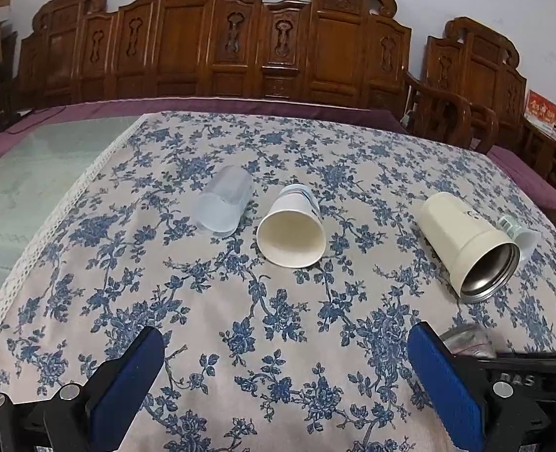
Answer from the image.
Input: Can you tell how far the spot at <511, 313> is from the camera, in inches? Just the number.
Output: 11.3
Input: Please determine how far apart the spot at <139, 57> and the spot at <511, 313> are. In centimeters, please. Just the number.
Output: 159.2
